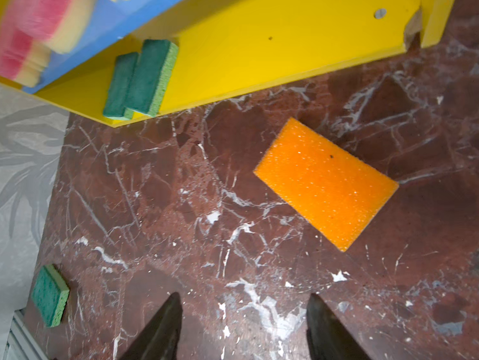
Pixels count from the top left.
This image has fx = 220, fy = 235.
If you measured straight from the orange-topped foam sponge at (x=329, y=186) to the green-topped sponge at (x=51, y=291) with a ruler, what would you get, in centimeters? Tell me briefly.
Answer:
Around 57.3 cm, point to point.
What's the biggest dimension of the orange-topped foam sponge at (x=329, y=186), in centimeters? Tell me briefly.
Answer:
Roughly 11.2 cm at its longest.
I want to know how far the blue board is from the camera. (in centimeters) Tell me briefly.
Answer:
It's 19.1 cm away.
What depth does the camera see the green-topped sponge at (x=51, y=291) at, in centimeters? Tell me briefly.
Answer:
Looks like 44.5 cm.
